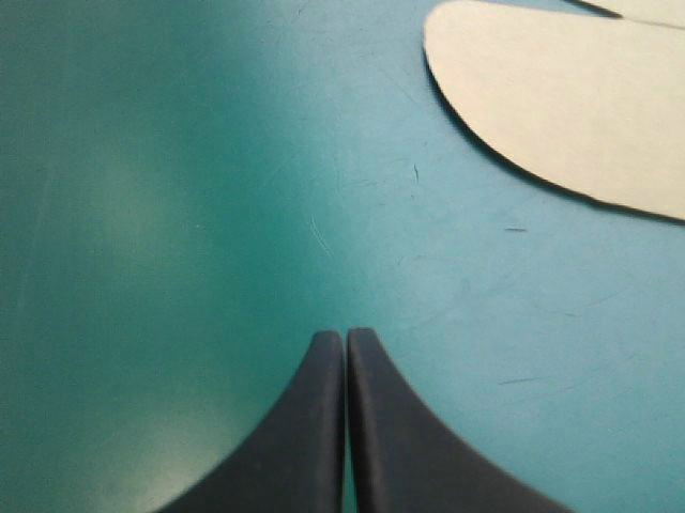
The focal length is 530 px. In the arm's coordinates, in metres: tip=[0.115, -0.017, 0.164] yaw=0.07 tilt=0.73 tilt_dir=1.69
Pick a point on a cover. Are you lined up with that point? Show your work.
Cover: at (567, 107)
Spot straight below the gripper: (356, 399)
Error right in the image ≈ 0.105 m
Error up in the image ≈ 0.130 m
Image right, in the arm's axes = (cos(yaw), sin(yaw)) = (cos(0.07), sin(0.07)) = (0.998, 0.070)
Image up, in the arm's axes = (-sin(yaw), cos(yaw)) = (-0.070, 0.998)
Move = error right × image right + error up × image up = 0.105 × (0.998, 0.070) + 0.130 × (-0.070, 0.998) = (0.096, 0.137) m
New position = tip + move = (0.115, -0.017) + (0.096, 0.137) = (0.211, 0.120) m
Distance to move = √(0.096² + 0.137²) = 0.167 m
Lined up (within 0.02 m)? 0.167 ≥ 0.02, so no
